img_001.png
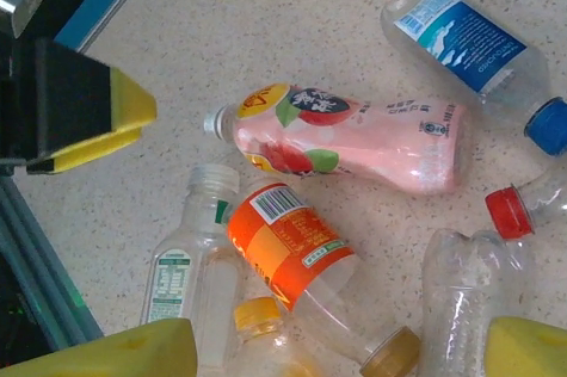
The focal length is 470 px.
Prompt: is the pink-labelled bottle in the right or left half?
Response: Right

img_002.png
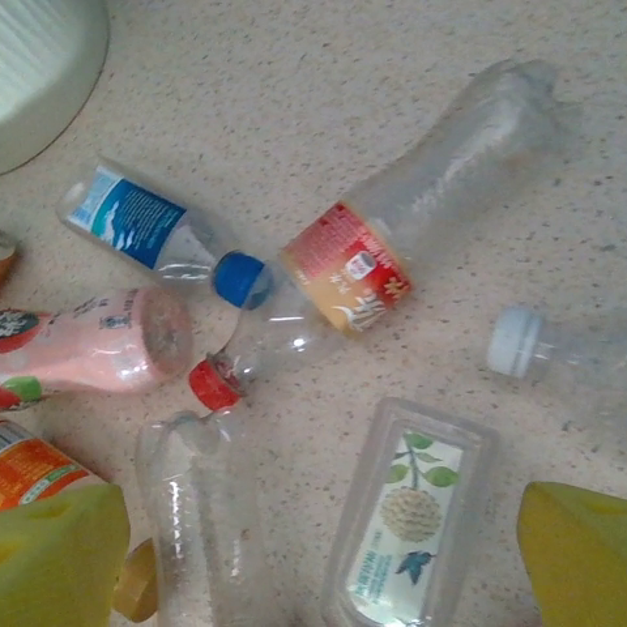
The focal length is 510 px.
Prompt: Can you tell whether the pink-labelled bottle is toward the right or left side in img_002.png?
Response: Left

